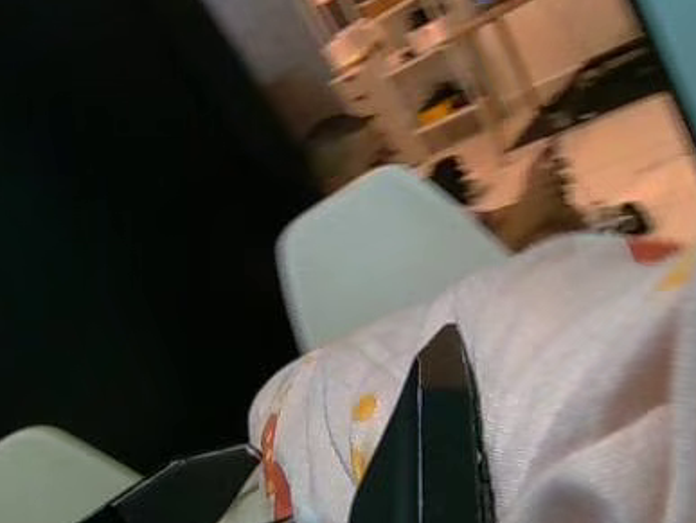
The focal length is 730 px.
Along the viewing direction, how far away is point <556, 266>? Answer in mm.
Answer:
That's 113 mm.
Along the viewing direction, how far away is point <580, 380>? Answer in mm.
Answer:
That's 73 mm.
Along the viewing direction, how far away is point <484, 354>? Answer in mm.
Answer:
That's 98 mm.
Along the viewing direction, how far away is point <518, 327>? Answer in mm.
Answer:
That's 97 mm.
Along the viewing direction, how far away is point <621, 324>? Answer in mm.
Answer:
That's 73 mm.
